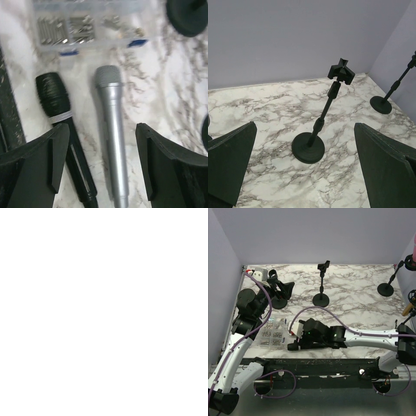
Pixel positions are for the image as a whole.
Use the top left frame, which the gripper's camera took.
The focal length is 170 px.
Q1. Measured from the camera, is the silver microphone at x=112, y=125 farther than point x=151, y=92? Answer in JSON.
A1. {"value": false}

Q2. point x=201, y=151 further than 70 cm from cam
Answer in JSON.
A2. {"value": false}

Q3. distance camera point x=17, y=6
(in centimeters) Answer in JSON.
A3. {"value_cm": 27}

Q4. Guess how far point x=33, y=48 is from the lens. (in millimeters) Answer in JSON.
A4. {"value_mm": 278}

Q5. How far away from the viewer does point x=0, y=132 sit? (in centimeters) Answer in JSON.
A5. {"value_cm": 26}

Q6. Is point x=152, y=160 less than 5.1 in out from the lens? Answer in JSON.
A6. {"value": true}

